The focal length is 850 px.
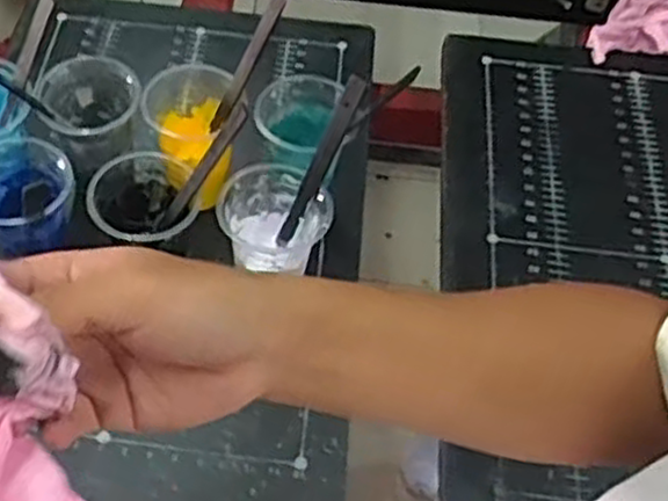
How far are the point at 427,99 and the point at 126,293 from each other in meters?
0.665

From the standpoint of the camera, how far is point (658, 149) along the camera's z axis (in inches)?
34.16

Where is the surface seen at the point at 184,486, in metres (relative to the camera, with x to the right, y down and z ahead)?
(-0.113, 0.179, 0.623)

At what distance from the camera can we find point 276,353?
35.5cm

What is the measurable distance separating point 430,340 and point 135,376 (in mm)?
136

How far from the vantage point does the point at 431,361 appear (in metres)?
0.394

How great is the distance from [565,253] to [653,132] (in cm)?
17.6

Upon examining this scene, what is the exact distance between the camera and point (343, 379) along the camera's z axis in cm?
37.5

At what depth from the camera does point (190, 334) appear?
13.09 inches

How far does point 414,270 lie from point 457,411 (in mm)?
1316

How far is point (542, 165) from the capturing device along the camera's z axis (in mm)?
850

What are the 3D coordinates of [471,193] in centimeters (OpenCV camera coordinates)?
(12.5, -5.2, 82.3)

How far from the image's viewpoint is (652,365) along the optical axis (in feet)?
1.388

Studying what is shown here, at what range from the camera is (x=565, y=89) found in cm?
91.0

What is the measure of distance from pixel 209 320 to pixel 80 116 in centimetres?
47.3

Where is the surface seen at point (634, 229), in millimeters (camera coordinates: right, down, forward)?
(268, -17, 815)

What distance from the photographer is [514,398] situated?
1.355ft
